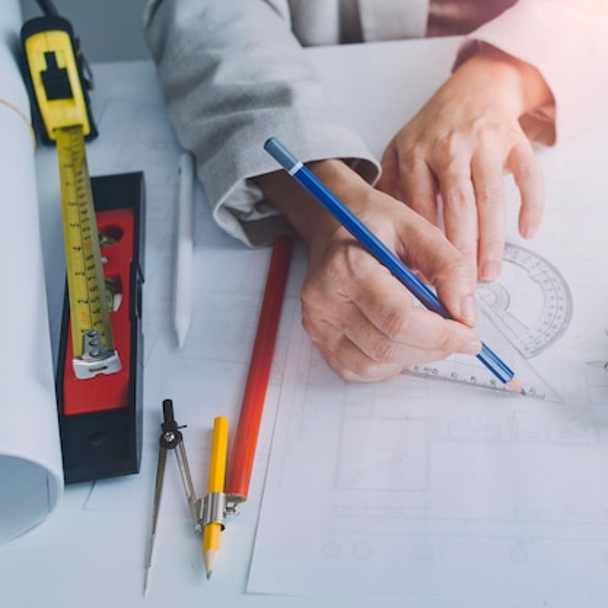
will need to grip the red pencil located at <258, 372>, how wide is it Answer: Around 1.1 cm, I'd say.
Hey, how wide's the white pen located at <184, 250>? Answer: Roughly 1.0 cm.
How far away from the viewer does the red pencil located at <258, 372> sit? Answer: Somewhere near 62.6 cm.
